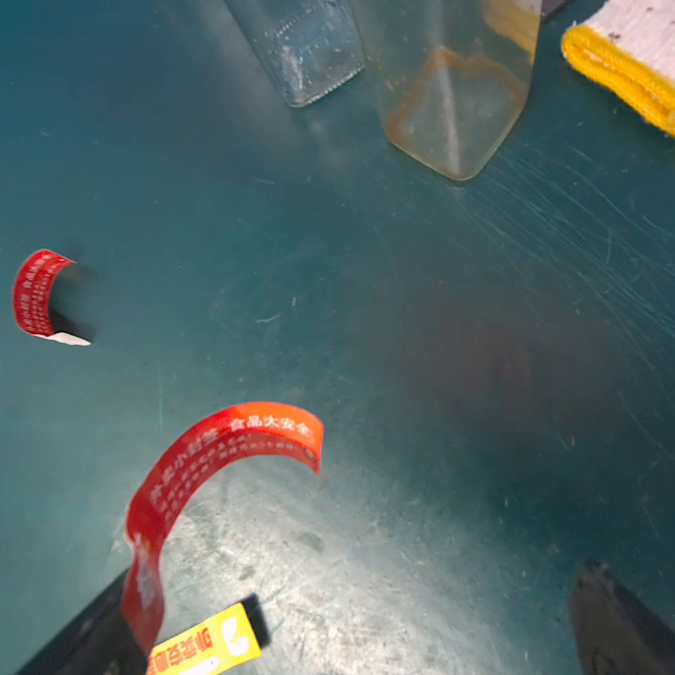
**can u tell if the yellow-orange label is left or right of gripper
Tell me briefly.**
For the yellow-orange label, it's left.

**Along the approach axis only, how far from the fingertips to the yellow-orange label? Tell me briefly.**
5.9 centimeters ahead.

